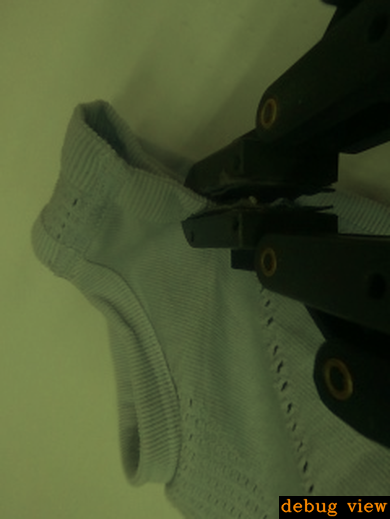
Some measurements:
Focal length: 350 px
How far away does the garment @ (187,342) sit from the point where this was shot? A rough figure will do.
In camera coordinates, the garment @ (187,342) has a depth of 113 mm.
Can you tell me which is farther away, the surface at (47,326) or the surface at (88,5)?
For the surface at (47,326) versus the surface at (88,5), the deeper object is the surface at (47,326).
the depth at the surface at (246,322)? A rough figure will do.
Seen from the camera, the surface at (246,322) lies at a depth of 106 mm.
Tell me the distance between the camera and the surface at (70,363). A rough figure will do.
The camera depth at the surface at (70,363) is 158 mm.
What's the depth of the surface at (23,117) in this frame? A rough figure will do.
As far as I can tell, the surface at (23,117) is 147 mm from the camera.
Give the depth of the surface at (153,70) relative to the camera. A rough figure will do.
The camera sees the surface at (153,70) at a depth of 126 mm.
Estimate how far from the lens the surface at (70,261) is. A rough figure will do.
The surface at (70,261) sits 108 mm from the camera.
